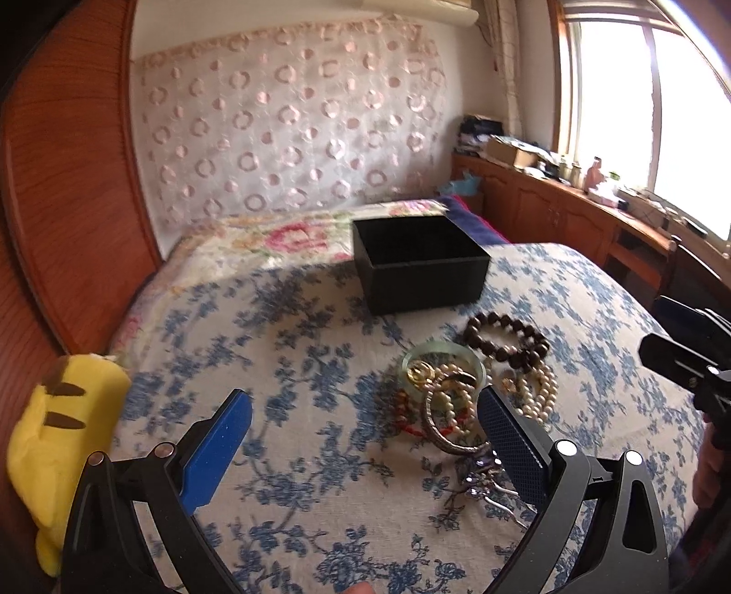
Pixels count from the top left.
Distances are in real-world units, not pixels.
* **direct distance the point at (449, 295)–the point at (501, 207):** 1.74 m
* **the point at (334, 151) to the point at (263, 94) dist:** 0.70 m
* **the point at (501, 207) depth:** 1.65 m
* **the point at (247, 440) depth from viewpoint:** 0.18 m
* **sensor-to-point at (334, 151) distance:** 1.82 m
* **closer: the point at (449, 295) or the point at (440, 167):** the point at (449, 295)
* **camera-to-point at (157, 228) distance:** 1.72 m
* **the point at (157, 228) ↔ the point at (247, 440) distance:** 2.31 m
